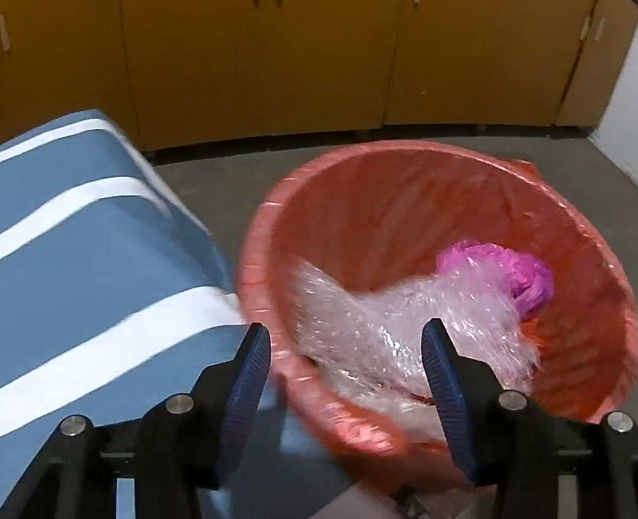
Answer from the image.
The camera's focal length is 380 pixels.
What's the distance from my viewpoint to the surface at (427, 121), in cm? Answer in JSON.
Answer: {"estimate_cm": 119.8}
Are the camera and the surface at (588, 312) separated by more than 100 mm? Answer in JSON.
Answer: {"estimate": true}
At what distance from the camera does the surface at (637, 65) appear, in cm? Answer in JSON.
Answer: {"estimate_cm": 103.5}
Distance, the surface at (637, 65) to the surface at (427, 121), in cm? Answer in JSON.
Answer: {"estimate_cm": 107.8}
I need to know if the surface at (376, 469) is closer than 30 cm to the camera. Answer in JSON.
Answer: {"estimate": true}
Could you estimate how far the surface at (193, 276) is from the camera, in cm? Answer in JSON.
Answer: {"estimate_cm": 21.3}
